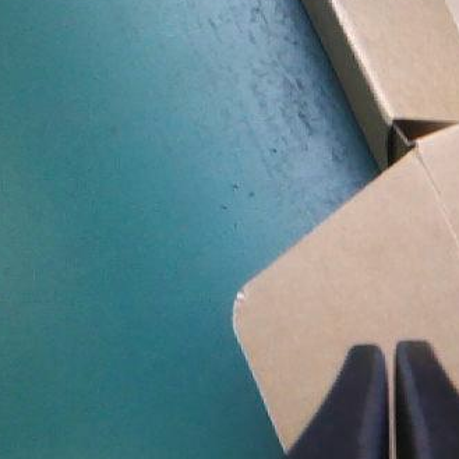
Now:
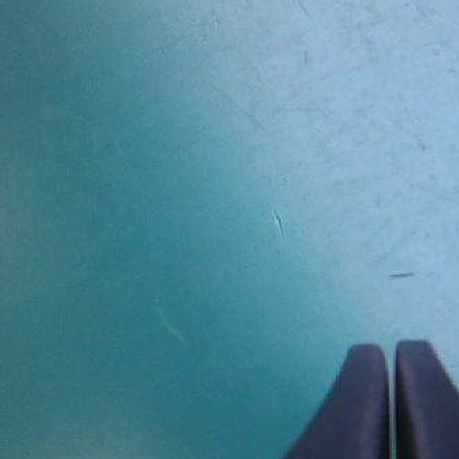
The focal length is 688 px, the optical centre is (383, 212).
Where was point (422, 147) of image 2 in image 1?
hidden
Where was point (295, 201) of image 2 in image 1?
hidden
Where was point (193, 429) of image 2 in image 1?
out of view
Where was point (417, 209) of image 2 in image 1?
hidden
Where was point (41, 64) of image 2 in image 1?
[148, 337]
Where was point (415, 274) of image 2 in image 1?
out of view
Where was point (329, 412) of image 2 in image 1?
on the gripper
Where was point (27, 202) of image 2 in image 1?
[139, 454]
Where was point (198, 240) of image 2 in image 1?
out of view
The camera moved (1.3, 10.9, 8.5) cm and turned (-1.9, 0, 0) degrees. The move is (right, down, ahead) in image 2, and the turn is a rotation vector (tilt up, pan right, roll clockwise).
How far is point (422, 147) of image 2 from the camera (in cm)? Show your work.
In image 1: hidden, so can't triangulate
Estimated depth: about 26.2 cm
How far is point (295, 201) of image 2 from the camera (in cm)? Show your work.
In image 1: hidden, so can't triangulate
Estimated depth: about 25.6 cm
